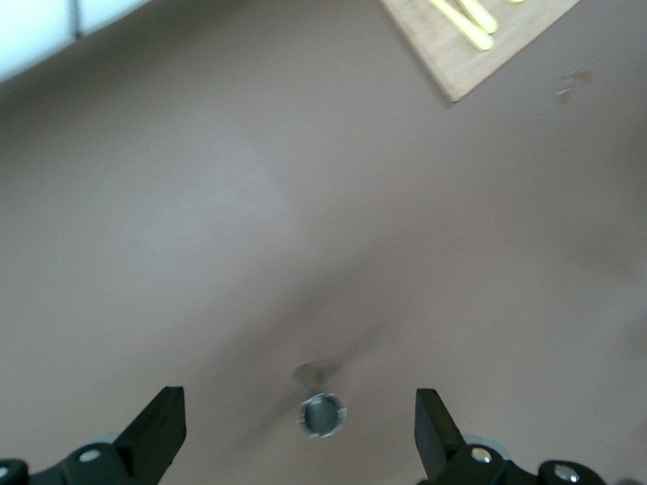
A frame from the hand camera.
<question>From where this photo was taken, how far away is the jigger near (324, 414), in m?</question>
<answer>0.539 m</answer>
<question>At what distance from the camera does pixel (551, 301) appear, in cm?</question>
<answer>61.2 cm</answer>
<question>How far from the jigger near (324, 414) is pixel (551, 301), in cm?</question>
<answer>39.3 cm</answer>
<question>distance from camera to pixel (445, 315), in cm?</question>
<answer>57.4 cm</answer>
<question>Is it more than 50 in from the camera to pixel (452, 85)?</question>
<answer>No</answer>
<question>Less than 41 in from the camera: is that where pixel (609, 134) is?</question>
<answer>Yes</answer>
